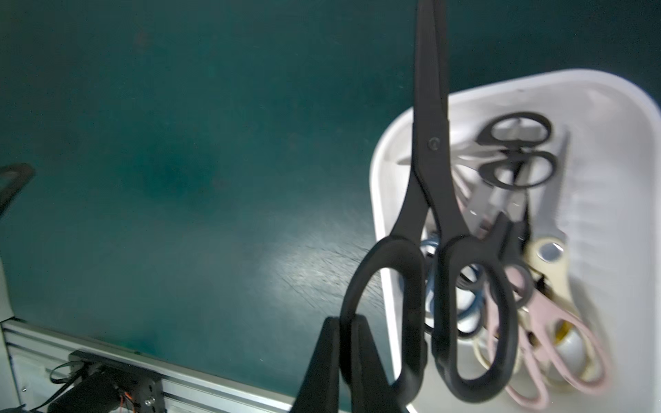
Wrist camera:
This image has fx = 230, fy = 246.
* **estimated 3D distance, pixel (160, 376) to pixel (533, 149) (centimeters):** 53.8
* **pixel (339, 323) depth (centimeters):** 8.5
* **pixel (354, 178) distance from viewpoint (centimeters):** 23.8
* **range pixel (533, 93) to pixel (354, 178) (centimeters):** 14.7
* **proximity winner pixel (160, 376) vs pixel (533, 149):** pixel (533, 149)
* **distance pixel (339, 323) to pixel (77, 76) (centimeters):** 47.3
